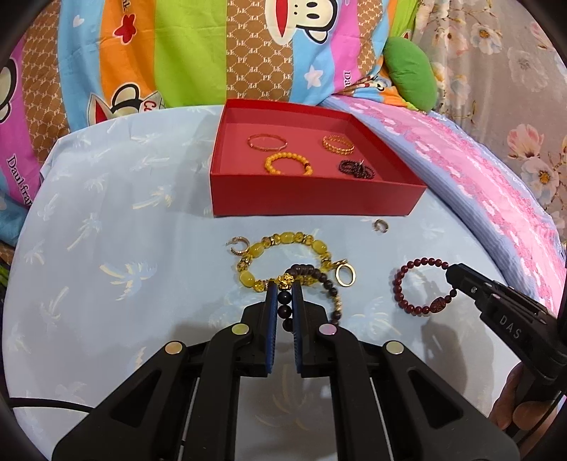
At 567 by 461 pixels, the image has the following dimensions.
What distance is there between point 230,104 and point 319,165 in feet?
0.628

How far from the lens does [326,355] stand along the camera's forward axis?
2.51 inches

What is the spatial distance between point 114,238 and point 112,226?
0.74 inches

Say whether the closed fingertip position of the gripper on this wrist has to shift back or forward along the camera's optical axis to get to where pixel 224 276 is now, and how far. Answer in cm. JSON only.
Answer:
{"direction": "forward", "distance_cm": 3.5}

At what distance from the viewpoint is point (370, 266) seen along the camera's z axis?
0.194 metres

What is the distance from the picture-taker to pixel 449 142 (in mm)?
502

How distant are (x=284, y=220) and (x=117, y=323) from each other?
179 mm

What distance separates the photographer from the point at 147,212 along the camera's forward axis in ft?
0.639

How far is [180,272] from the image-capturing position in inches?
6.33

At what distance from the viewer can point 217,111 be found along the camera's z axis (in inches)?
14.02

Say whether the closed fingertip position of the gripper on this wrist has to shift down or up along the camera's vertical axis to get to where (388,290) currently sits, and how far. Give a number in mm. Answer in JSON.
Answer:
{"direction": "down", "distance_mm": 21}

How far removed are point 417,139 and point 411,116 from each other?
0.262 m

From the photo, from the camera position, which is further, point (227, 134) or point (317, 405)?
point (227, 134)

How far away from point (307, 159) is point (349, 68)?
40.4 centimetres

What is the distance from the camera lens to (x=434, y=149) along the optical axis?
1.289ft

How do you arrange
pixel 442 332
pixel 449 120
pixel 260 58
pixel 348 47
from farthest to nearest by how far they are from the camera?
pixel 449 120, pixel 348 47, pixel 260 58, pixel 442 332

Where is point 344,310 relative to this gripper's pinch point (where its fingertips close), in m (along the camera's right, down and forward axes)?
(0.049, 0.029, 0.030)

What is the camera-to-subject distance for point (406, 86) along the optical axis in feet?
1.991

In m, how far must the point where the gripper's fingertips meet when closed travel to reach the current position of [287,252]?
0.062

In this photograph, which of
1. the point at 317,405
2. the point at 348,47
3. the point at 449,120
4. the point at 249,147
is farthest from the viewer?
the point at 449,120

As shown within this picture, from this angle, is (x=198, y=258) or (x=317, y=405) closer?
(x=317, y=405)

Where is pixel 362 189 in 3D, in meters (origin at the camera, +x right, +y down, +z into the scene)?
(0.079, -0.041, 0.204)

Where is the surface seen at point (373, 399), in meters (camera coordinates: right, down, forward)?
(0.023, 0.043, 0.039)

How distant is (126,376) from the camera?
0.095 meters

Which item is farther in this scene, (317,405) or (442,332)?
(442,332)

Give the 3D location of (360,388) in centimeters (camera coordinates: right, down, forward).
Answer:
(2.0, 4.2, 4.4)

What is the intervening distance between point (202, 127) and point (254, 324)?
35.4 centimetres
